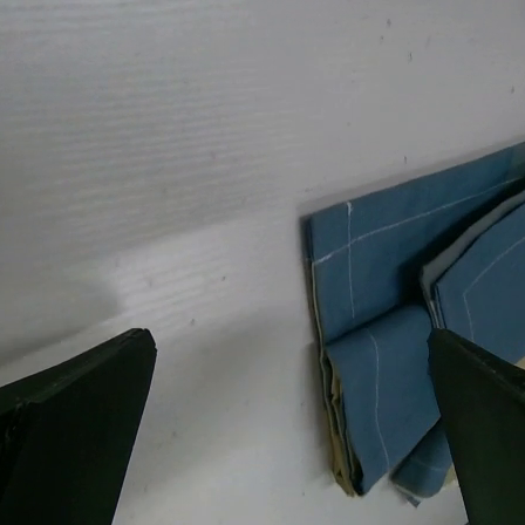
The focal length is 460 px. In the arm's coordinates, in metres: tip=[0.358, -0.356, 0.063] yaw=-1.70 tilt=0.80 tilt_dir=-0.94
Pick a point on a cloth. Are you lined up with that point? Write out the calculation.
Cloth: at (519, 243)
Spot straight below the gripper: (229, 298)
Gap right in the picture ≈ 0.175 m
Gap up in the picture ≈ -0.003 m
Picture right, in the arm's axes = (cos(yaw), sin(yaw)) = (cos(-1.70), sin(-1.70)) = (-0.129, -0.992)
Picture up, in the arm's axes = (-sin(yaw), cos(yaw)) = (0.992, -0.129)
Move = gap right · picture right + gap up · picture up = 0.175 · (-0.129, -0.992) + (-0.003) · (0.992, -0.129) = (-0.026, -0.173) m
Goal = tip + move = (0.358, -0.356) + (-0.026, -0.173) = (0.332, -0.529) m
Length of the move = √((-0.026)² + (-0.173)²) = 0.175 m
Lined up (within 0.02 m)? 0.175 ≥ 0.02, so no
